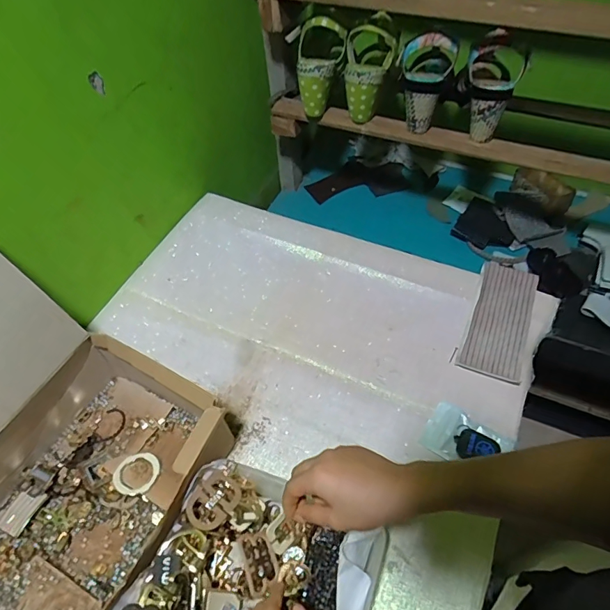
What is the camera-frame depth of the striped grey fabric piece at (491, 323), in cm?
62.0
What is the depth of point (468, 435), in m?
0.53
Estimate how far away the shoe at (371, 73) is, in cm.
70.9
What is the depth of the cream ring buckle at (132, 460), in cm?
50.6
